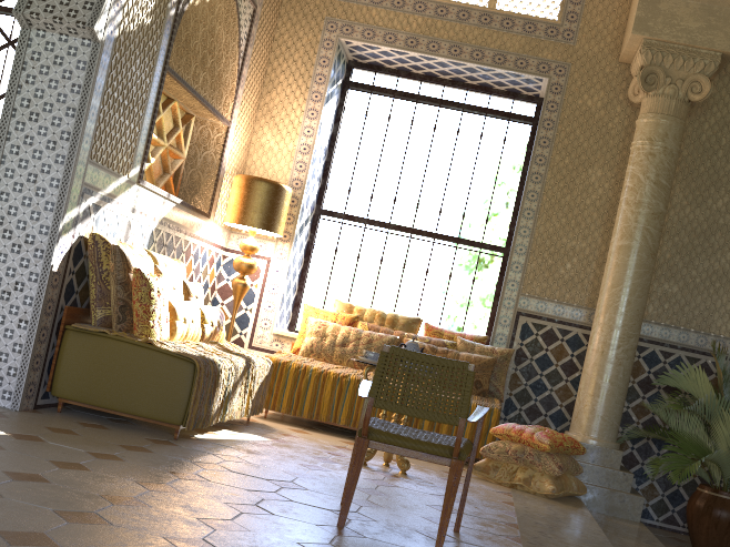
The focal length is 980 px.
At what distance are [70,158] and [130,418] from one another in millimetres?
2464

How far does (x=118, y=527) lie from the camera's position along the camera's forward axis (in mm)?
5002

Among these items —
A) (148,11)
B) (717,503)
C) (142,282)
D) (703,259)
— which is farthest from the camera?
(703,259)

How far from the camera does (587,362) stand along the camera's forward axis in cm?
1169

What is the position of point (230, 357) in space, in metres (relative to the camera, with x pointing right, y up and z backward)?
(-1.30, -0.81, -9.47)

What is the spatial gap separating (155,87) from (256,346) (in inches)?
172

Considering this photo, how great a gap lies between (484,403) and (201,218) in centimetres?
400

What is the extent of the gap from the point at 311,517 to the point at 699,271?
25.5ft

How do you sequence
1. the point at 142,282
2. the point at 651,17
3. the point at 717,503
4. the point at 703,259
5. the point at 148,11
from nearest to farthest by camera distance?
the point at 142,282
the point at 148,11
the point at 717,503
the point at 651,17
the point at 703,259

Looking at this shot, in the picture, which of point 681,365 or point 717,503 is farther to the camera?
point 681,365

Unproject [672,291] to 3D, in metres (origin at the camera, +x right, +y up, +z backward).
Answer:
(3.91, -0.23, -12.37)

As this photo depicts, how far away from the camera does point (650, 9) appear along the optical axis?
1161 centimetres

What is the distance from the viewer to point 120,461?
687cm

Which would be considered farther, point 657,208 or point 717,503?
point 657,208

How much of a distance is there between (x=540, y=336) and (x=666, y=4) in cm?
425

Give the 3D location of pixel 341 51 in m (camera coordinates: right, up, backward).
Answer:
(-0.32, 2.99, -13.51)

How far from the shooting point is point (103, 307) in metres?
8.70

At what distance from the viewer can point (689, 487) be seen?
12.1 m

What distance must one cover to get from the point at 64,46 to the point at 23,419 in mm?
3068

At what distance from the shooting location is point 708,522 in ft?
34.8

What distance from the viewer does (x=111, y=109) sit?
8.75m

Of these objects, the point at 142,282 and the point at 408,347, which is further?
the point at 408,347

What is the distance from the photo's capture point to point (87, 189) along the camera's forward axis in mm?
8576
